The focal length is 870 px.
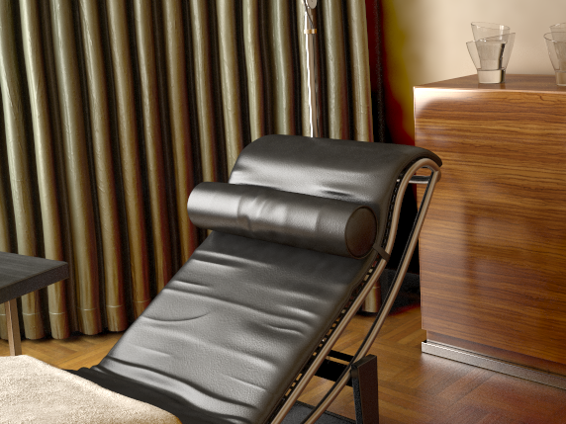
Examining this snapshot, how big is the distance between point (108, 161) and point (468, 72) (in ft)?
4.36

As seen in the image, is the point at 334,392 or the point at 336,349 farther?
the point at 336,349

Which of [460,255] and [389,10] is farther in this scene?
[389,10]

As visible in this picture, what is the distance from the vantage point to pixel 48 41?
3108 mm

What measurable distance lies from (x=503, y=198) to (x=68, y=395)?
1417 mm

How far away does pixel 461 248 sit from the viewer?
2.75 m

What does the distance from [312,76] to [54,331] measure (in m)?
1.37

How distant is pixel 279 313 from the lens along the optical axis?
211cm

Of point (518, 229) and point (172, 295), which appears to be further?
point (518, 229)

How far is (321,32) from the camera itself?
3152 millimetres

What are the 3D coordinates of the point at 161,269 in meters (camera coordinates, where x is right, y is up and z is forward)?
(-0.45, -0.21, 3.31)

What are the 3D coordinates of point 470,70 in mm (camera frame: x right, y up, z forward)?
(673, 506, 3075)

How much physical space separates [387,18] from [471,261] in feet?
3.48

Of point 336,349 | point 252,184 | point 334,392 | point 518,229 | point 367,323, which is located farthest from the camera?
point 367,323

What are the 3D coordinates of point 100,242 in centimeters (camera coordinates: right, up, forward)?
(-67, -11, 328)

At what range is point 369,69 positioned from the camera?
11.0 ft

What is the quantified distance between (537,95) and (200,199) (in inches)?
39.3

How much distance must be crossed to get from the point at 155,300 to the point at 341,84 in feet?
3.83

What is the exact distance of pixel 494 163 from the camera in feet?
8.51

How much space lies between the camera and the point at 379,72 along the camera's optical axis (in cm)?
335

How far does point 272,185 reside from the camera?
7.81 ft

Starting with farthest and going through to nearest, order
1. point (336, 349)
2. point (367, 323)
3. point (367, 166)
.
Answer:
1. point (367, 323)
2. point (336, 349)
3. point (367, 166)

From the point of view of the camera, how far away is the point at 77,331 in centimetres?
338
